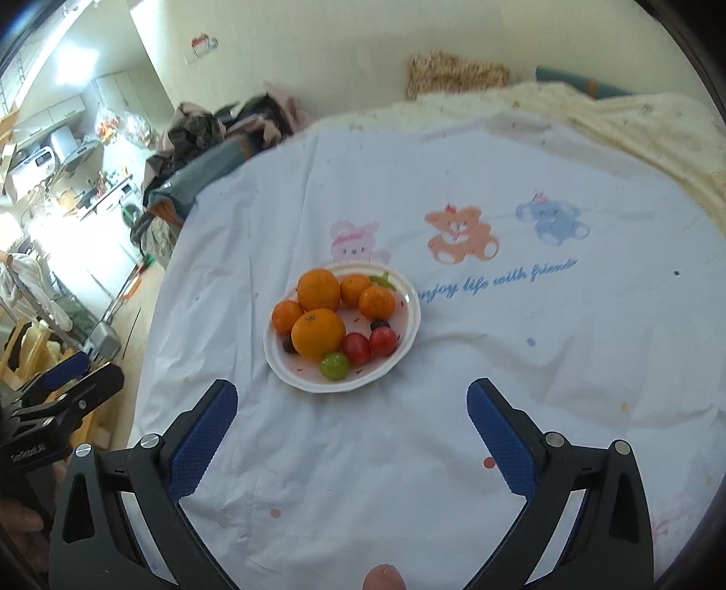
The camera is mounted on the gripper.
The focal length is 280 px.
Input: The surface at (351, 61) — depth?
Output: The camera is 109.8 centimeters from the surface at (351, 61).
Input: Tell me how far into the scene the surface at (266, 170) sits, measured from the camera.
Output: Depth: 68.9 centimeters.
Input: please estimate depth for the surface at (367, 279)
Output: The surface at (367, 279) sits about 36.5 centimeters away.
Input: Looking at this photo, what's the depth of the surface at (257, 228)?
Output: The surface at (257, 228) sits about 54.2 centimeters away.
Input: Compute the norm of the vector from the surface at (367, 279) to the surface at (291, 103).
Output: Best guess: 124.9 centimeters.
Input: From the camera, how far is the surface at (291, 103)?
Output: 110.5 centimeters or so.
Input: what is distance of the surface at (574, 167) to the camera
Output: 41.1 centimeters or so.
